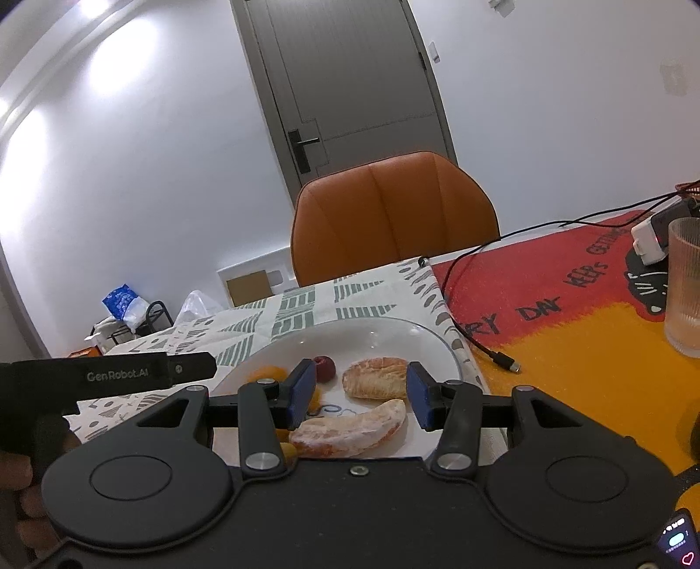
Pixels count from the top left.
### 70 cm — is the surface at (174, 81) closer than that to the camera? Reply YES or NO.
NO

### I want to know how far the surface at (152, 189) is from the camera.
154 cm or so.

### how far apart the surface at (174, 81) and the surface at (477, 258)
Best guess: 184 cm.

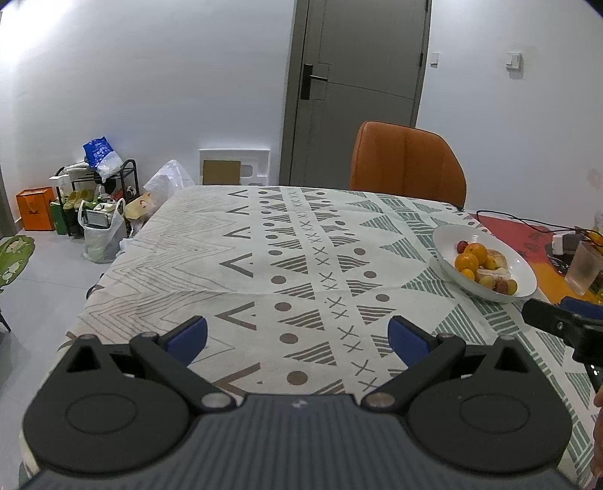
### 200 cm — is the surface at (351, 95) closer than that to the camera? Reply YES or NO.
YES

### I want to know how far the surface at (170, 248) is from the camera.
37 cm or so.

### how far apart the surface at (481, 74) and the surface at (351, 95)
Best guess: 84 cm.

